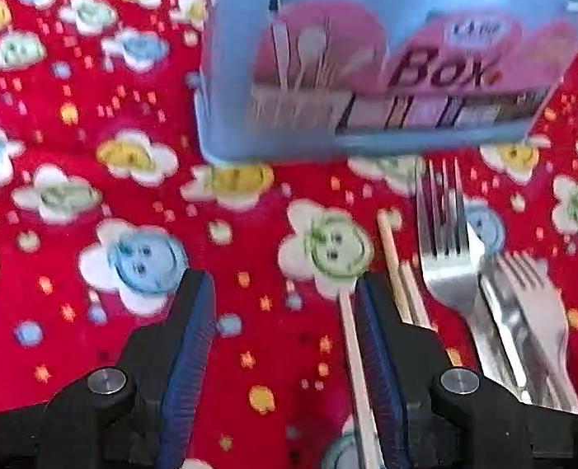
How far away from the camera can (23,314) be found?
0.166 m

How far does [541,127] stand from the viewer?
0.296 m

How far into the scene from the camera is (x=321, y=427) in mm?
171

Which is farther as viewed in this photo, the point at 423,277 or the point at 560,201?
the point at 560,201

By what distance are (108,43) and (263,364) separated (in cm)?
20.2

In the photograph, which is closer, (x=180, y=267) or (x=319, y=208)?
(x=180, y=267)

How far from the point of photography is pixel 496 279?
8.37 inches

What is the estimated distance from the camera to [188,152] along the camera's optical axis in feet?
0.789

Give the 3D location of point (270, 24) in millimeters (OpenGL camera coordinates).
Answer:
(-7, 75, -172)

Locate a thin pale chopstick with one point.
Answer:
[365,419]

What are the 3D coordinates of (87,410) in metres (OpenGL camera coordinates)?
(-0.031, -0.029, -0.073)

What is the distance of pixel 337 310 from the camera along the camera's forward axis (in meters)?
0.197

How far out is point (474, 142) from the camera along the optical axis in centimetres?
25.4

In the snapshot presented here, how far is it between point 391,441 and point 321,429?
9.7 cm

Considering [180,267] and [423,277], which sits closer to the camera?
[180,267]

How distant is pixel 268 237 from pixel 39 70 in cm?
16.6

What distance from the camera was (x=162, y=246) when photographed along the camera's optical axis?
185 mm
